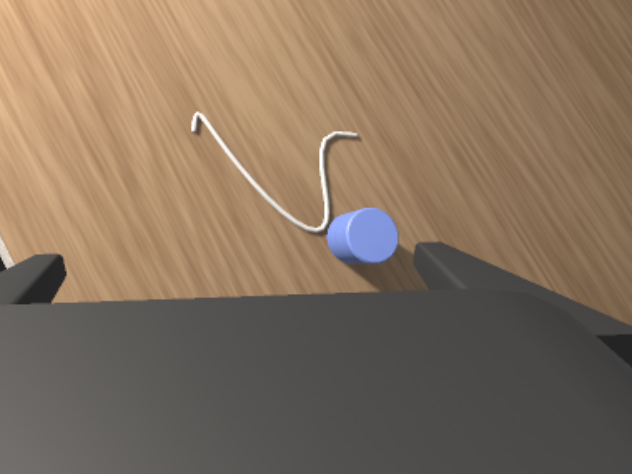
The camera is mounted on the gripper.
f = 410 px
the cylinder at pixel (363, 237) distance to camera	33.1 cm
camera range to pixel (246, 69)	35.3 cm
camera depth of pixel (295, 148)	36.5 cm
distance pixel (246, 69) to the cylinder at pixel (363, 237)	18.5 cm
